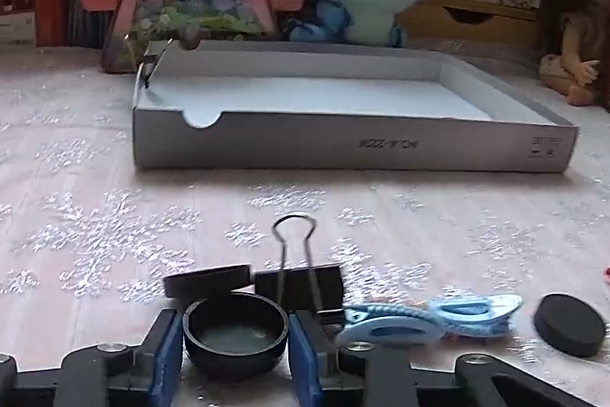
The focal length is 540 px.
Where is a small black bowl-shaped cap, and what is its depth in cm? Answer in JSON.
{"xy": [234, 336], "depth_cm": 17.0}
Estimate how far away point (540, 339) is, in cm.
18.7
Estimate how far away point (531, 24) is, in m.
0.646
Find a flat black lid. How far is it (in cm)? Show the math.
Position in the image: (209, 282)
Opposite edges: (165, 294), (252, 280)
Apparent span = √((252 - 165)² + (294 - 280)²) = 88 px
True span ≈ 3.2 cm
Depth = focal length × true span / apparent span = 540 × 3.2 / 88 = 19.6 cm
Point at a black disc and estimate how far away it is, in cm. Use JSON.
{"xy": [571, 324], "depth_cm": 18.4}
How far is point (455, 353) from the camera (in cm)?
18.2
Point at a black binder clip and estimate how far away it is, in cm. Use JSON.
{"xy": [299, 281], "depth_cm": 19.4}
